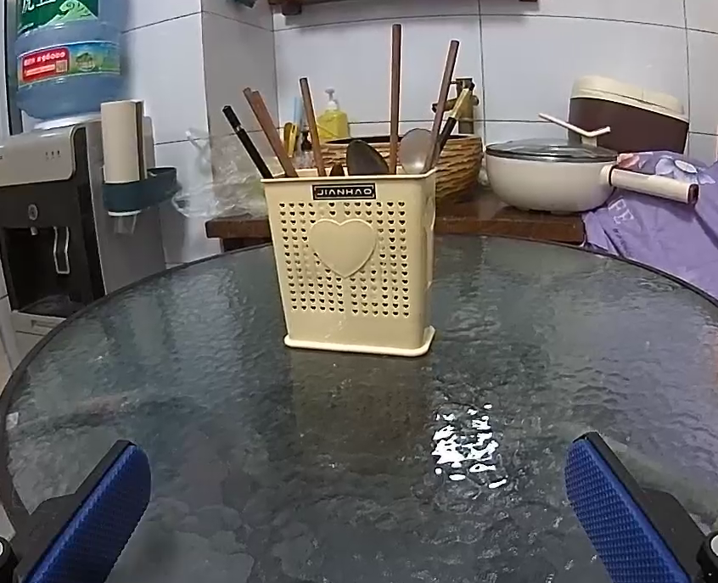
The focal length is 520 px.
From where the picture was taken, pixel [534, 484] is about 11 in away.
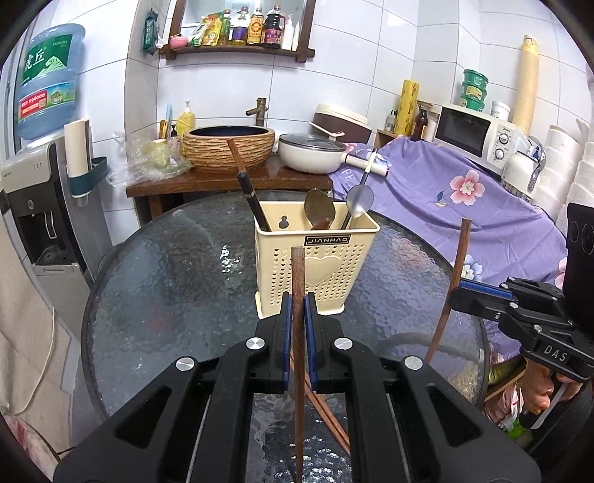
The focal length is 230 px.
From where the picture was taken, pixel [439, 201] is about 32 in away.
